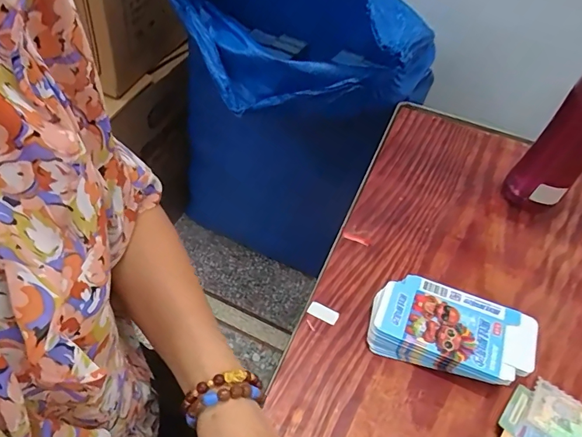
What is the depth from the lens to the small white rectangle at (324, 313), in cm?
46.2
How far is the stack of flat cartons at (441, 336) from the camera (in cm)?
44.0
